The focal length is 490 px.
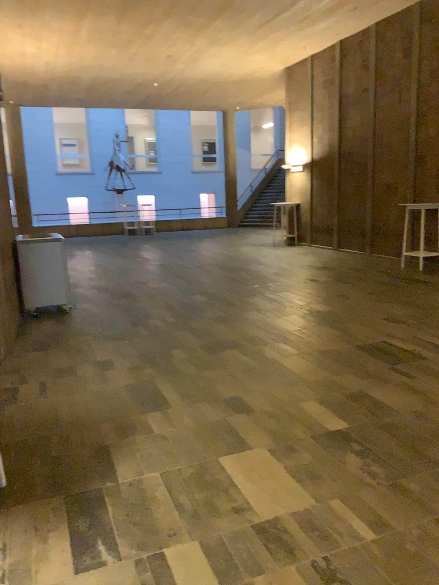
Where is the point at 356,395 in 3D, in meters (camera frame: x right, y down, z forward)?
(1.03, 0.82, 3.62)

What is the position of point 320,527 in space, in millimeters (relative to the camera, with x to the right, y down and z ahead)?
(463, 1102, 2213)

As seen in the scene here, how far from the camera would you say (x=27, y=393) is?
3832 mm

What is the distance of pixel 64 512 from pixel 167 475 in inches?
21.9

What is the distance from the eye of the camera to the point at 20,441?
309 cm

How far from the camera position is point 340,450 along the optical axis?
2863 mm

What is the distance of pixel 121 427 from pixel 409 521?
5.98ft

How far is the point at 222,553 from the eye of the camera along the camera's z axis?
206 cm

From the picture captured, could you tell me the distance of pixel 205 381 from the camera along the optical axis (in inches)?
156

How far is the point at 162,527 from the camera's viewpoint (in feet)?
7.38

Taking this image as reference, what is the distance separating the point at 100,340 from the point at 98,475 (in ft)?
7.76

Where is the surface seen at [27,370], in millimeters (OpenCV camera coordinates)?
(-1691, 745, 4297)

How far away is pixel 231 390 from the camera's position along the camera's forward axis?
3771 mm

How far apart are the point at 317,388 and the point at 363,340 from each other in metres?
1.35

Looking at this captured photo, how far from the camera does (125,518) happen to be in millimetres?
2324

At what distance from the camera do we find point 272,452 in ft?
9.39
